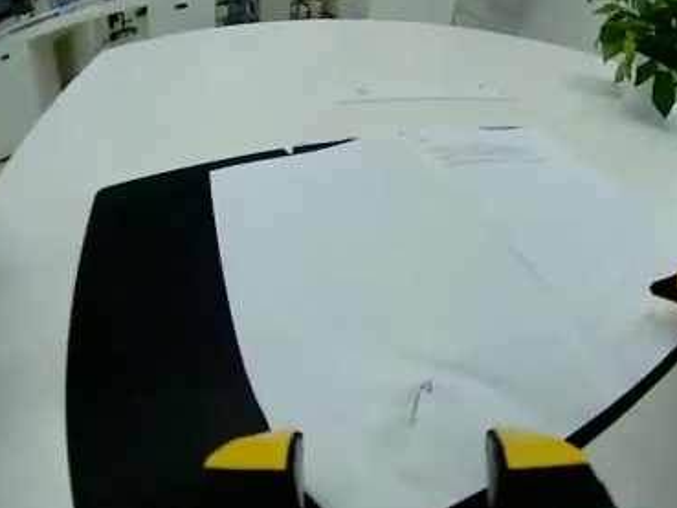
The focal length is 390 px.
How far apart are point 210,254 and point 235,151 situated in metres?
0.14

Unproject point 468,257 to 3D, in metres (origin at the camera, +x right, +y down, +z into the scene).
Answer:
(0.086, 0.002, 0.246)

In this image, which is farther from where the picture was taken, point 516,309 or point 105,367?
point 516,309

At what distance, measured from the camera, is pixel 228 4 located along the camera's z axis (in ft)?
12.05

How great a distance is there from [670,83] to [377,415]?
0.83 m

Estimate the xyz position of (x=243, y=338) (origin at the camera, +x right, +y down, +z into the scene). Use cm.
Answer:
(-5.3, 4.5, 20.3)

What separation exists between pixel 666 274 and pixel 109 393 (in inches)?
15.77

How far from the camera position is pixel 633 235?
0.876 ft

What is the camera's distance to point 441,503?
0.451 ft

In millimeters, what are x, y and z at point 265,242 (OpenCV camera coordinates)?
(-49, -7, 257)

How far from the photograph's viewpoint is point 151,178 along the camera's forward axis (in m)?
0.32

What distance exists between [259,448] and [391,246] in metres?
0.18

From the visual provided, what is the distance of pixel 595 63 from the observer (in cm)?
100.5

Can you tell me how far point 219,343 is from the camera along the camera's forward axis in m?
0.20

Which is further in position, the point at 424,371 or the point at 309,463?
the point at 424,371

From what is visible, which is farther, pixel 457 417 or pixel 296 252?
pixel 296 252

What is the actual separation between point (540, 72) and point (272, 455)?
2.880 feet

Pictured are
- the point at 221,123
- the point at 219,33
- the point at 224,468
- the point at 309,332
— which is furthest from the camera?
the point at 219,33

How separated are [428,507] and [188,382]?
131mm

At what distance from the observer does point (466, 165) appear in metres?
0.33

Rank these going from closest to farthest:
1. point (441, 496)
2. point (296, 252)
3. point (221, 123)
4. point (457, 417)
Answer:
point (441, 496)
point (457, 417)
point (296, 252)
point (221, 123)

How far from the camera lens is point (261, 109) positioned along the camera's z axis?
42.3 centimetres

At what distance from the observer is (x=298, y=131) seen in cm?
38.4
